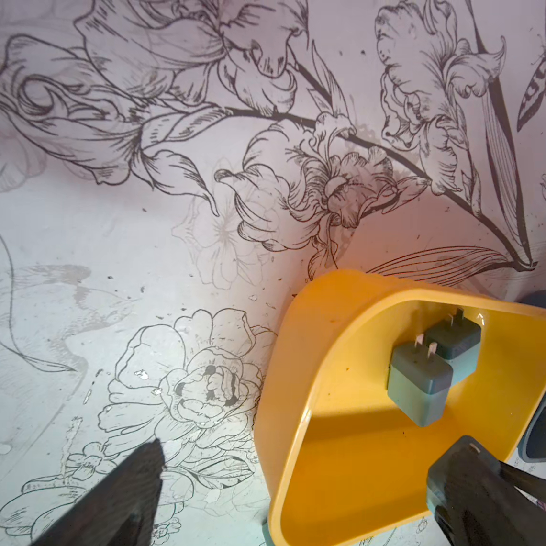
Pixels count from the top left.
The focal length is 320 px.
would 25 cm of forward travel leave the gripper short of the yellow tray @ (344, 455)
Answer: No
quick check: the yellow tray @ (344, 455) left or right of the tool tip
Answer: Right, that's it.
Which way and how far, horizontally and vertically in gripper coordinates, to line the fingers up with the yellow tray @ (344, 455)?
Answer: Move 3.1 cm to the right and 14.6 cm down.
